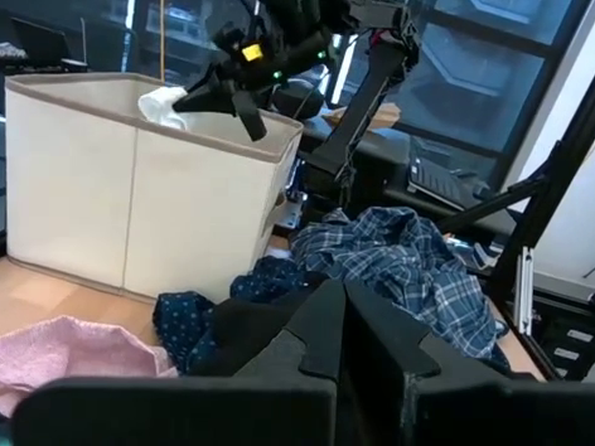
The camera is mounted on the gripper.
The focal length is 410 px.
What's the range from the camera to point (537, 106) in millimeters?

3280

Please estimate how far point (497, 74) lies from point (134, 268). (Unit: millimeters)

3472

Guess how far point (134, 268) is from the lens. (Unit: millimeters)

472

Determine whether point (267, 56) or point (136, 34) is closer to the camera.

point (267, 56)

